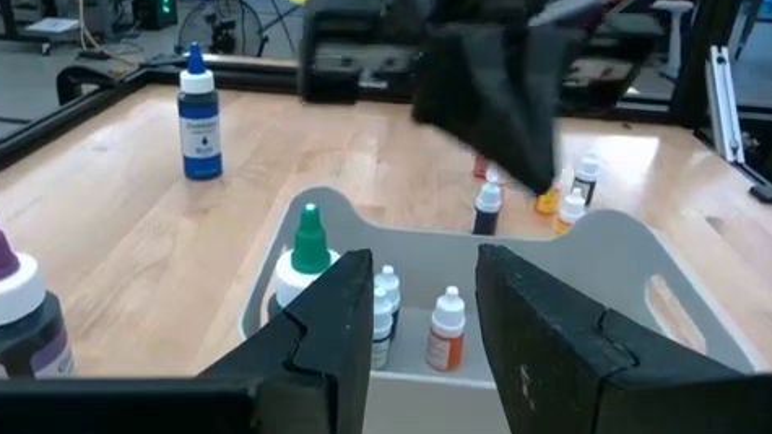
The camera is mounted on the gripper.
[request] Suppose a depth sensor's output is colored so far things are bright and near things are dark. Which of the purple-capped bottle seen at [5, 301] or the blue bottle seen at [199, 116] shows up brighter?
[reply] The blue bottle
[request] If this photo were rotated 180 degrees, which would then sit nearer the top edge, the purple-capped bottle seen at [5, 301] or the blue bottle seen at [199, 116]?
[reply] The purple-capped bottle
[request] If an editor dragged the two together until they overlapped, respecting occlusion by depth, which of the blue bottle seen at [199, 116] or the purple-capped bottle seen at [5, 301] would stay fully visible?
[reply] The purple-capped bottle
